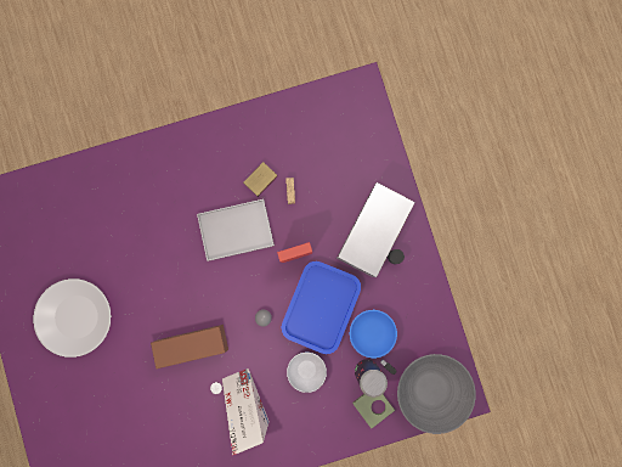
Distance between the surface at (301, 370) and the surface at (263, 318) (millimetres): 145
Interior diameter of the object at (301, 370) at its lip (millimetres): 81
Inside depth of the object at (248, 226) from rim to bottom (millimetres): 15
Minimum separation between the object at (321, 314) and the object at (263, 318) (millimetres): 24
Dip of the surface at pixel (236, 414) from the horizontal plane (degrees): 50
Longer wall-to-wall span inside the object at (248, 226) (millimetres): 145
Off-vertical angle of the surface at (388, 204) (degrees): 90
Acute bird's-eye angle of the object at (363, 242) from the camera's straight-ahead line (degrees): 27
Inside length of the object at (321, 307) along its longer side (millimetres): 162
